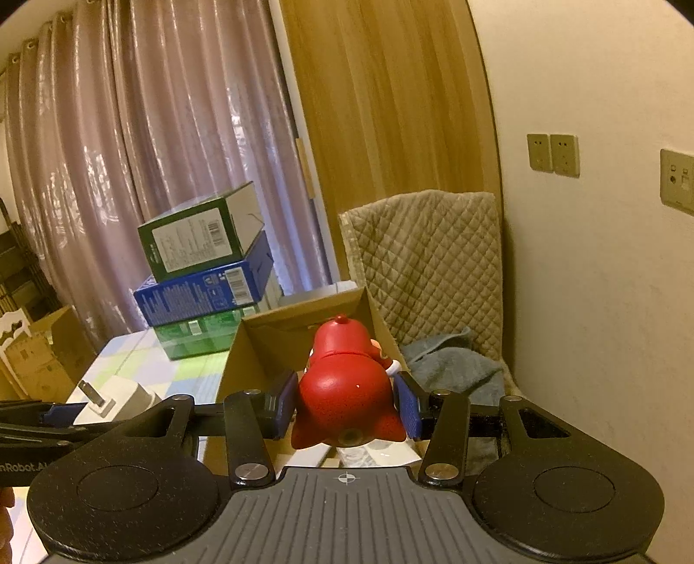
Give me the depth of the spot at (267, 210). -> 1559mm
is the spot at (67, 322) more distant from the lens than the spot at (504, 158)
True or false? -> true
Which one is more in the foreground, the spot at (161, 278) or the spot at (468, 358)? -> the spot at (161, 278)
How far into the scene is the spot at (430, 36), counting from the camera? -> 606mm
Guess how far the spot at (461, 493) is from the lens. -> 50mm
